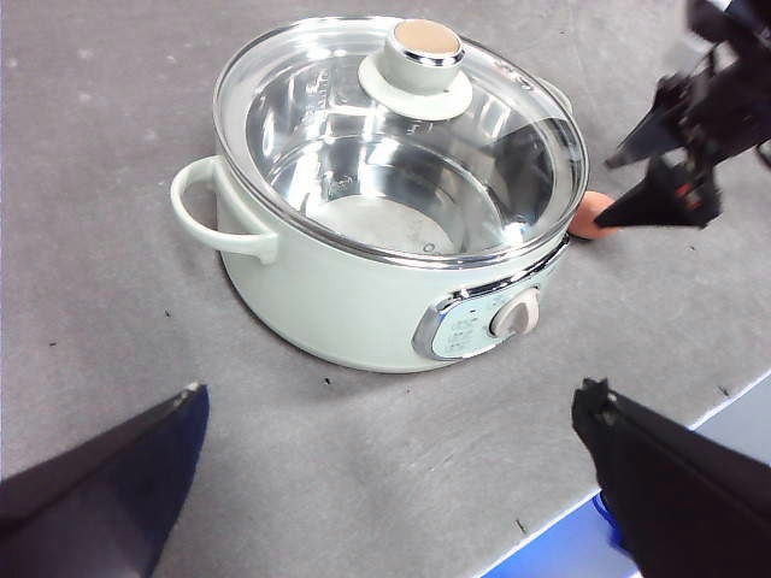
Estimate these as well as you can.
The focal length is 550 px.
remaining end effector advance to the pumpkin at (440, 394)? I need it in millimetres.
I can't find the pumpkin in this picture.
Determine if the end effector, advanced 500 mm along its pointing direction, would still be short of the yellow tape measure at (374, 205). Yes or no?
I don't see a yellow tape measure.
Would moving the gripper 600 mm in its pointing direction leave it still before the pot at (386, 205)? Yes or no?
no
